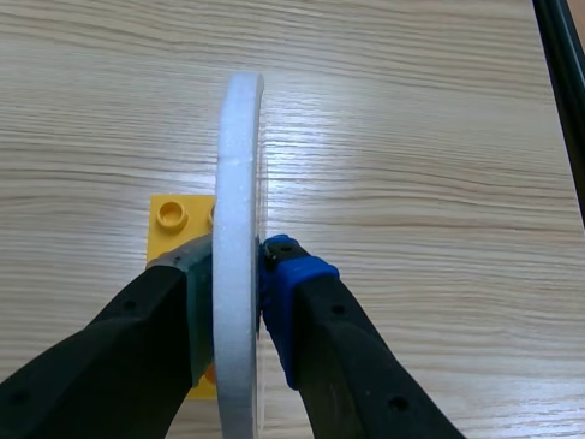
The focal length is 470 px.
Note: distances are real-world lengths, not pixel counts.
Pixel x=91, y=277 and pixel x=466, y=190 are 19.9cm apart.
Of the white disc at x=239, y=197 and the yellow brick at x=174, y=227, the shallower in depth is the white disc.
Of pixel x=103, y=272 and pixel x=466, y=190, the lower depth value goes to pixel x=103, y=272.
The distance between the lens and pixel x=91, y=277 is 20.0cm.
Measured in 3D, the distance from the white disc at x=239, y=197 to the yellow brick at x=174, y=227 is 6.1cm.
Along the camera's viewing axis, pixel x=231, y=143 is 9.3cm out.
